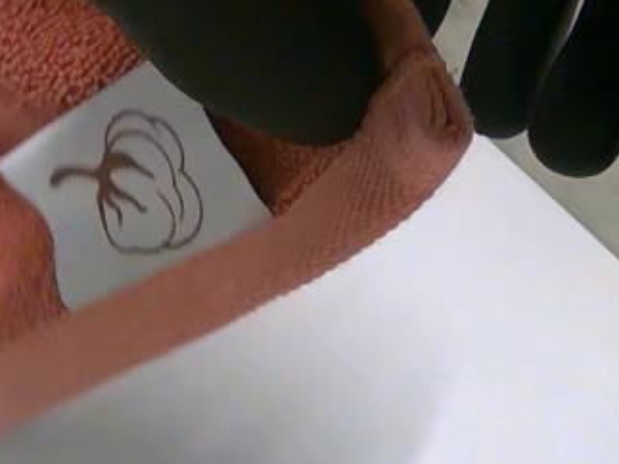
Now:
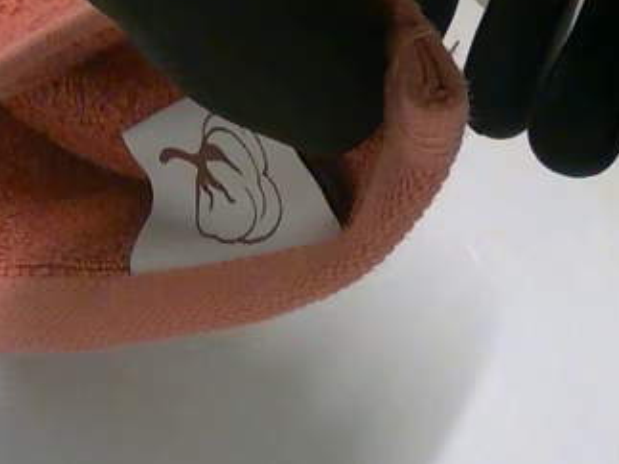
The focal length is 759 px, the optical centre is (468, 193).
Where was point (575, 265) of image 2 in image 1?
[525, 368]
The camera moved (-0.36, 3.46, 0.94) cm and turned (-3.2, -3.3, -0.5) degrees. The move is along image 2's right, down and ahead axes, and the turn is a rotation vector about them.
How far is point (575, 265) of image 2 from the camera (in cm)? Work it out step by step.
In image 1: (525, 368)
Lens distortion: small
Without the rotation = (525, 368) rotated by (3.2, 3.3, 0.5) degrees = (567, 325)
Disparity in y = 325 - 265 = 60 px
Pixels from centre = 325 - 193 = 132 px
Depth = (focal length * move down - pixels from centre * move ahead) / disparity = (759 * 3.46 - 132 * 0.94) / 60 = (2626.14 - 124.08) / 60 = 2502.06 / 60 = 41.7 cm
